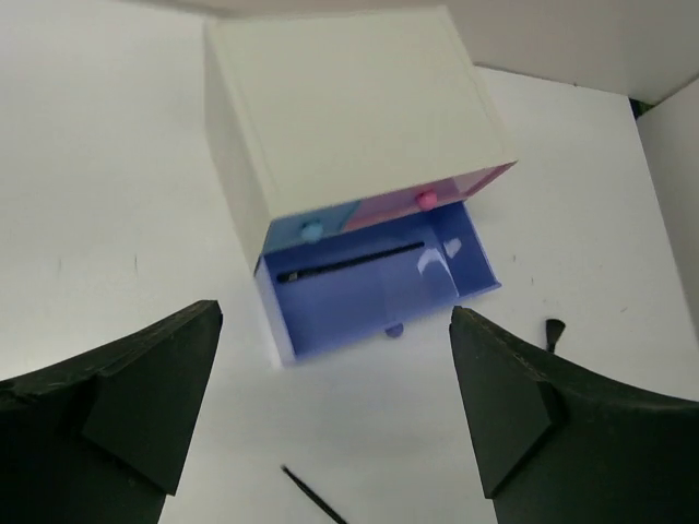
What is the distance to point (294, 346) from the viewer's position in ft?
1.419

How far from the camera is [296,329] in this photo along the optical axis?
1.439 ft

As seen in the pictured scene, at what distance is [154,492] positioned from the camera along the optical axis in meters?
0.103

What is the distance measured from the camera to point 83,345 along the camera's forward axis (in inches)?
14.92

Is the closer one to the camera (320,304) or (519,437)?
(519,437)

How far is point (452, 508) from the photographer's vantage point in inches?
17.02

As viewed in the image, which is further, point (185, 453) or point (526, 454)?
point (185, 453)

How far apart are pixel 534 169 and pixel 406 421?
1.294ft

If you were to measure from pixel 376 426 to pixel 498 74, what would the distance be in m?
0.533

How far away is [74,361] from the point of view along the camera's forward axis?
0.091 m

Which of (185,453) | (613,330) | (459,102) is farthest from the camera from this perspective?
(613,330)

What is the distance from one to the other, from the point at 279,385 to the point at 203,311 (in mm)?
301

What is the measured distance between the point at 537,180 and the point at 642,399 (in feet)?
1.941

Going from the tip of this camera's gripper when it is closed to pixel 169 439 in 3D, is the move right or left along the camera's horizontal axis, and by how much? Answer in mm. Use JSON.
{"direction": "left", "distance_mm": 41}

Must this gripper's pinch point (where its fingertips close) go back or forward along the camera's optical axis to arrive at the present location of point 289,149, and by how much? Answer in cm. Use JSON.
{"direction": "forward", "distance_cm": 16.6}

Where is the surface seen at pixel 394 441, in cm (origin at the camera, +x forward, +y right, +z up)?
(43.5, 4.6, -17.9)

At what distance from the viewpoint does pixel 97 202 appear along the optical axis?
16.46 inches

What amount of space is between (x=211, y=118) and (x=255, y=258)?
0.461 feet

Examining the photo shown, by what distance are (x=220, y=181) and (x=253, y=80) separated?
0.155 m

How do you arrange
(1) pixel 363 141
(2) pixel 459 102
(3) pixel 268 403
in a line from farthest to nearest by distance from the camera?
1. (3) pixel 268 403
2. (2) pixel 459 102
3. (1) pixel 363 141

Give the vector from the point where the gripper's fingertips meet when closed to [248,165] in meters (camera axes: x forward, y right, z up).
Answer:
(0.164, -0.068, 0.090)

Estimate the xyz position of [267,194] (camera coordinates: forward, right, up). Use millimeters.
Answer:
(300, -58, 50)

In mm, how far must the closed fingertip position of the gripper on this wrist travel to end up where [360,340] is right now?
314

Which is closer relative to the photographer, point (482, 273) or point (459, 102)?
point (459, 102)

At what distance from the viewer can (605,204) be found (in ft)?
2.055

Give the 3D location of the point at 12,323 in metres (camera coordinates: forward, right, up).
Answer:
(0.368, -0.292, -0.050)

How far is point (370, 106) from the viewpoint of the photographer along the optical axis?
1.139 ft
